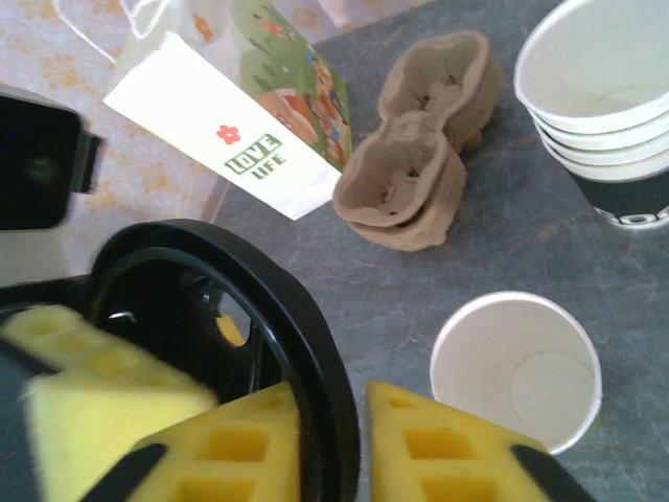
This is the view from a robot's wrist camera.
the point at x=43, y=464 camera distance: 9 cm.
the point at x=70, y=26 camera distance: 61 cm.
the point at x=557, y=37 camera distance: 23 cm.
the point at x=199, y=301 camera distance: 12 cm.
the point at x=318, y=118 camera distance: 50 cm.
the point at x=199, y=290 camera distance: 12 cm.
